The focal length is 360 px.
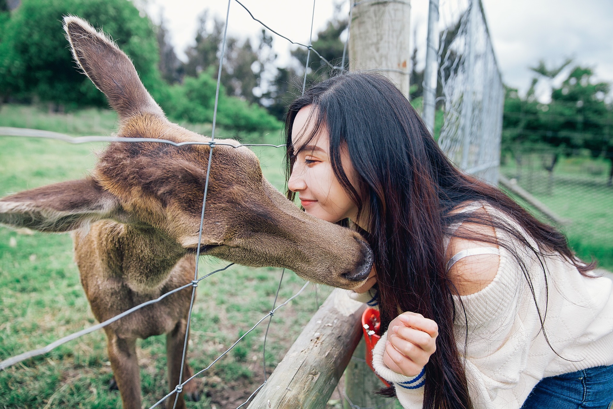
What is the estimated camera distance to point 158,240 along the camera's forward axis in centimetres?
179

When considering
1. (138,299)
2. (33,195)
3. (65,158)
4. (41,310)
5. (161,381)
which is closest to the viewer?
(33,195)

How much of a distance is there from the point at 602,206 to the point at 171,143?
16.5m

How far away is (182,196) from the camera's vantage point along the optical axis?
149 cm

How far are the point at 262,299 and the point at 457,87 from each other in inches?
121

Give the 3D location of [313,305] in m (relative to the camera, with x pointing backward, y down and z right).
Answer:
(-4.11, 1.14, 0.07)

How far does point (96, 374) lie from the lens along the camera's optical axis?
2.85 metres

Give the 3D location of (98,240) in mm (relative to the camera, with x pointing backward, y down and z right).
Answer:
(-2131, 212, -1216)

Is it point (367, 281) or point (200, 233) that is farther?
point (367, 281)

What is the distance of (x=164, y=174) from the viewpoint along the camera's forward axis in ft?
4.88

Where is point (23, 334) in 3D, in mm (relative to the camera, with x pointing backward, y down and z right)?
(-3158, 1128, -2456)

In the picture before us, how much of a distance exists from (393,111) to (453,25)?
101 inches

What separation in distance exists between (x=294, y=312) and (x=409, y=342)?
9.38ft

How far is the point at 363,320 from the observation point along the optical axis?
2035 millimetres

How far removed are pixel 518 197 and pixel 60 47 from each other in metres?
16.6

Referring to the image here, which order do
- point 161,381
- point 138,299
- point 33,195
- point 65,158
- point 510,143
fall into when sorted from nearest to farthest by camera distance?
point 33,195
point 138,299
point 161,381
point 65,158
point 510,143

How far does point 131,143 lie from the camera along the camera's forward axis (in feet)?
5.19

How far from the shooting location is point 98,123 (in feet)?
70.2

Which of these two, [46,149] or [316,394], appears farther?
[46,149]

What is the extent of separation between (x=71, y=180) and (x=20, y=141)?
15217 millimetres

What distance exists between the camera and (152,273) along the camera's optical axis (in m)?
2.01

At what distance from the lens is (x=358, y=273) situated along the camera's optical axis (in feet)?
5.02

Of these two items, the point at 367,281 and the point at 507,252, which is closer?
the point at 507,252
